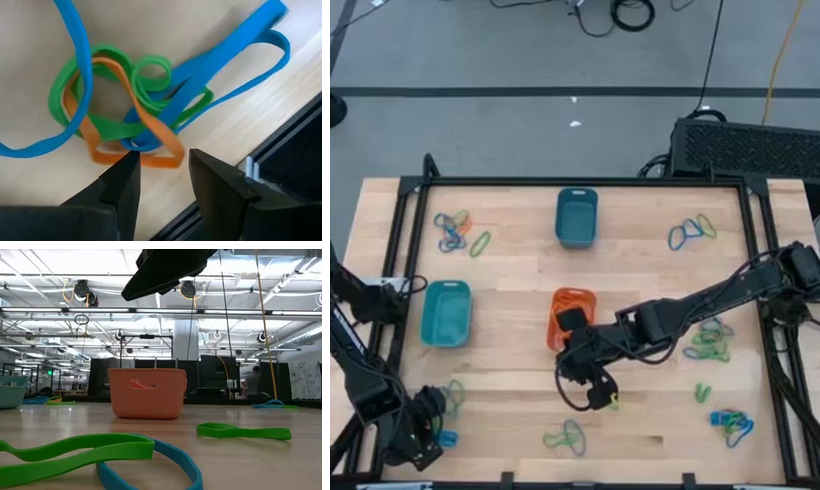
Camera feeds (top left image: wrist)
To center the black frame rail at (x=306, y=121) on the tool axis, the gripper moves 10 cm right and 1 cm up.
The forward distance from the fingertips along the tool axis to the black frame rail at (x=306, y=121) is 4 cm.
